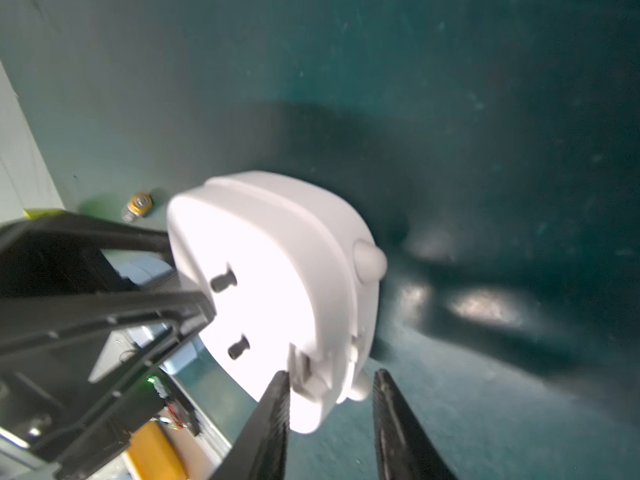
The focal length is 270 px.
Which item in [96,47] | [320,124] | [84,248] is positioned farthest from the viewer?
[96,47]

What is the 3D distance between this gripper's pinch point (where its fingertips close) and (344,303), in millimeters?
31

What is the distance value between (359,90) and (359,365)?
0.309ft

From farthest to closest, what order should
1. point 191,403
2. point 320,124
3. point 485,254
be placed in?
point 191,403 → point 320,124 → point 485,254

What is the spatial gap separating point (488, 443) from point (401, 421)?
0.213 ft

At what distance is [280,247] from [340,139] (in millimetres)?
46

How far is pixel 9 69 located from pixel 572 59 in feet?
2.12

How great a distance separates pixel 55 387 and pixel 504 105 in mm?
176

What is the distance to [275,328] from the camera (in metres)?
0.10

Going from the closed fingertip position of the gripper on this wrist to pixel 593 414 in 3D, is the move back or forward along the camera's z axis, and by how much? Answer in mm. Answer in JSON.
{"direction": "back", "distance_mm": 17}

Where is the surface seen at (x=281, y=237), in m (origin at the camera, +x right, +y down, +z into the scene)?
(-0.012, -0.001, 0.084)

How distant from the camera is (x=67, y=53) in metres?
0.24

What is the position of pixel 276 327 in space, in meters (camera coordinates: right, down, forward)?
(-0.016, 0.029, 0.097)

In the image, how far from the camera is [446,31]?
0.229 ft

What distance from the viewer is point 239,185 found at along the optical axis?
0.345ft

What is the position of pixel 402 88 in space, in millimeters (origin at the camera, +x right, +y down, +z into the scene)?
(25, -43, 81)

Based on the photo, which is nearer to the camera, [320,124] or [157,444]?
[320,124]

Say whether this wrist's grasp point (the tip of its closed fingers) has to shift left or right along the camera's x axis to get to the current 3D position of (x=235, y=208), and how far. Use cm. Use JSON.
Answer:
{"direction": "left", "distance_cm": 3.1}

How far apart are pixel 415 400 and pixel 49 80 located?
452 millimetres

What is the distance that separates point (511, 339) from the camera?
0.282ft

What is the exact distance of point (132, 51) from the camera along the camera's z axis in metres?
0.17

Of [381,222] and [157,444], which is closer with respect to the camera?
[381,222]

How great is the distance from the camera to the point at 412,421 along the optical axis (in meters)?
0.07

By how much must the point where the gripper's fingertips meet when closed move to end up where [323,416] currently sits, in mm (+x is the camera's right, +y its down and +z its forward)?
(0, 13, 7)

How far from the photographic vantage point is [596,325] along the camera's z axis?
7.1 centimetres

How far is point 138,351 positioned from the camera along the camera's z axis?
11.7 centimetres

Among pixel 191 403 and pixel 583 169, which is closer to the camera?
pixel 583 169
